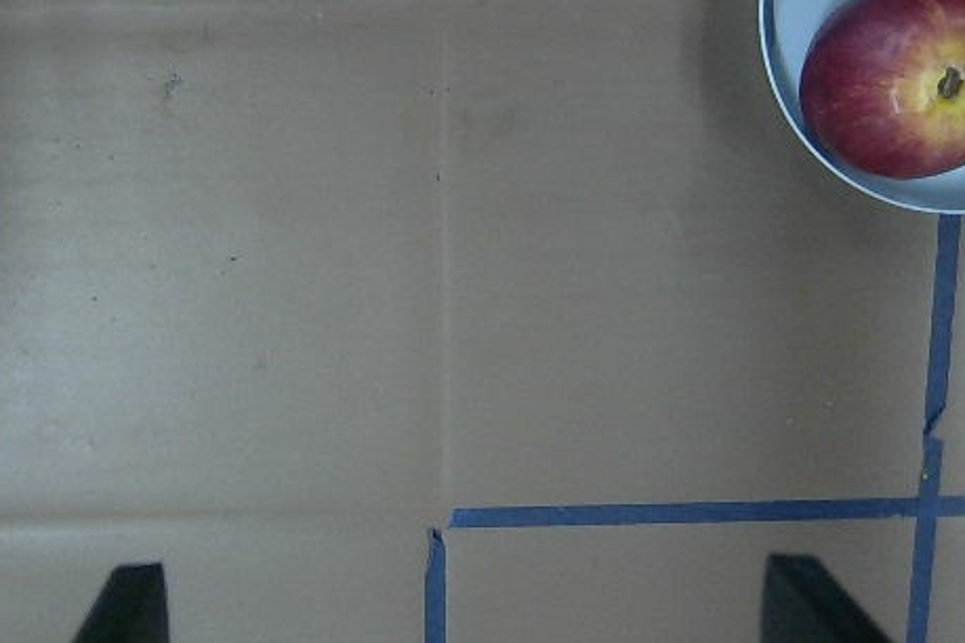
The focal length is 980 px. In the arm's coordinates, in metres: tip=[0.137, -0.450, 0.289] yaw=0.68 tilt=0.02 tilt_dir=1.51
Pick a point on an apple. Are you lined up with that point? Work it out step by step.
Apple: pixel (913, 85)
Spot straight below the gripper: (412, 301)
Gap right in the image ≈ 0.189 m
Gap up in the image ≈ 0.089 m
Image right, in the arm's axes = (cos(yaw), sin(yaw)) = (cos(0.68), sin(0.68)) = (0.778, 0.629)
Image up, in the arm's axes = (-sin(yaw), cos(yaw)) = (-0.629, 0.778)
Move = gap right · image right + gap up · image up = 0.189 · (0.778, 0.629) + 0.089 · (-0.629, 0.778) = (0.091, 0.188) m
New position = tip + move = (0.137, -0.450) + (0.091, 0.188) = (0.228, -0.262) m
Length of the move = √(0.091² + 0.188²) = 0.209 m
Lined up (within 0.02 m)? 0.209 ≥ 0.02, so no
